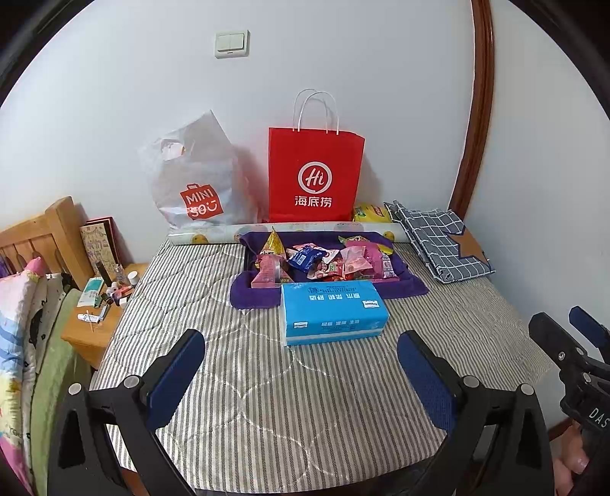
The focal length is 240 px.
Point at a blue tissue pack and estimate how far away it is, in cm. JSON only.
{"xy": [316, 312], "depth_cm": 31.9}
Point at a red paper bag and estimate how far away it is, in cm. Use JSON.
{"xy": [314, 166], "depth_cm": 53.1}
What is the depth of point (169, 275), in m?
0.447
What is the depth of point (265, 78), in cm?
45.5
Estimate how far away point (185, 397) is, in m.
0.246
